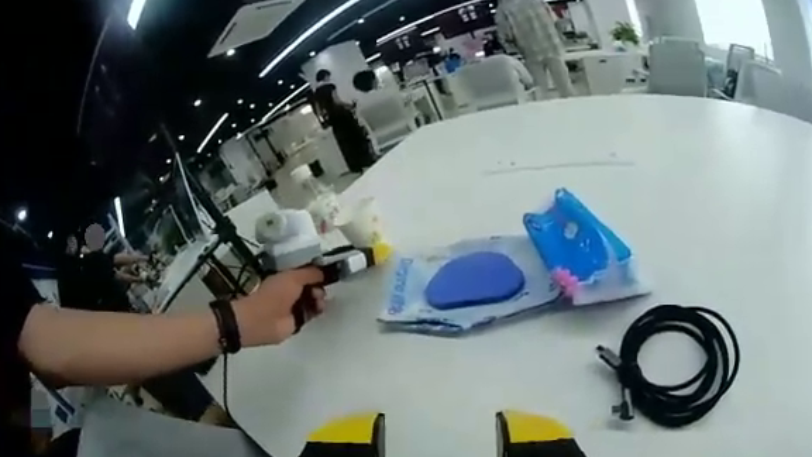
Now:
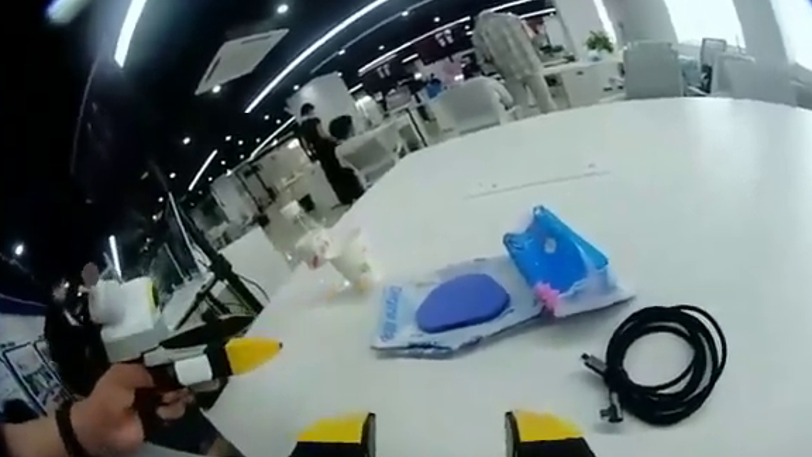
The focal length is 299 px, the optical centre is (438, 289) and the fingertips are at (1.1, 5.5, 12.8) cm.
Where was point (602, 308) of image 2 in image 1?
[619, 299]
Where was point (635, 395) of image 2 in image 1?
[646, 394]
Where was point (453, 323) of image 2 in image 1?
[464, 301]
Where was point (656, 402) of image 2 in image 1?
[666, 403]
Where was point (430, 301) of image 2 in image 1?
[441, 276]
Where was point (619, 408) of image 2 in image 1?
[631, 405]
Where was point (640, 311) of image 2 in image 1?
[657, 307]
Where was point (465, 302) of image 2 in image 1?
[479, 280]
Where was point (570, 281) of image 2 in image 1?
[590, 269]
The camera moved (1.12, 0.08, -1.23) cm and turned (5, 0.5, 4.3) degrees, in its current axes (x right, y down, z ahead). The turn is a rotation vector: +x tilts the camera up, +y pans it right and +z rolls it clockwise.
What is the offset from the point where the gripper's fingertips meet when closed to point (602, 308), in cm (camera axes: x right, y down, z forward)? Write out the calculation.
Match in image 1: (619, 299)
Lens distortion: too large to triangulate
Depth by eye ~ 25.7 cm
Right of the camera ~ 15.8 cm
Down from the camera ~ 1.8 cm
From the fingertips = (right, down, depth) - fingertips = (15.8, 1.8, 25.7) - (1.1, 5.5, 12.8) = (14.7, -3.7, 12.9) cm
Would the fingertips close on that exact spot? no
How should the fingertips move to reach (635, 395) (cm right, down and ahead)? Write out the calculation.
Match in image 1: (646, 394)
Lens distortion: too large to triangulate
Depth by eye ~ 17.5 cm
Right of the camera ~ 14.5 cm
Down from the camera ~ 7.9 cm
From the fingertips = (right, down, depth) - fingertips = (14.5, 7.9, 17.5) - (1.1, 5.5, 12.8) = (13.4, 2.4, 4.7) cm
Would the fingertips close on that exact spot? no
